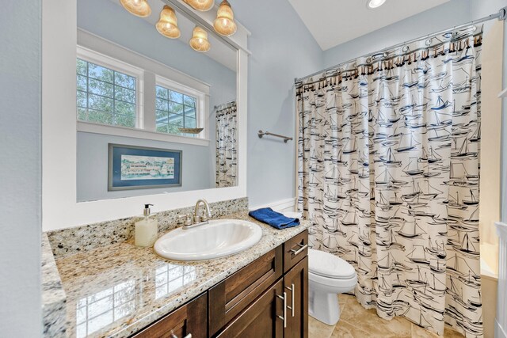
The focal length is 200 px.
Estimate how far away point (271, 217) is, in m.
1.195
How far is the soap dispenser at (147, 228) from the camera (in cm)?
82.1
